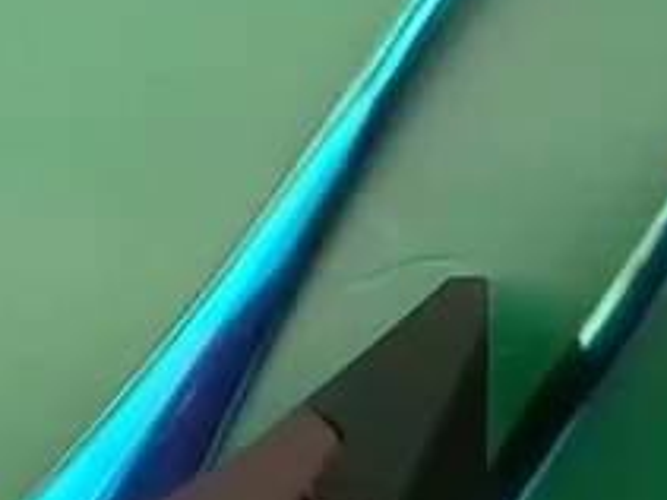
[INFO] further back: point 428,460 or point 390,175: Point 390,175.
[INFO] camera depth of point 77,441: 4.1 inches.
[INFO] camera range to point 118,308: 4.1 inches.
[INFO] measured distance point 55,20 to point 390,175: 1.5 inches.
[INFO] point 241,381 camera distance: 3.9 inches.
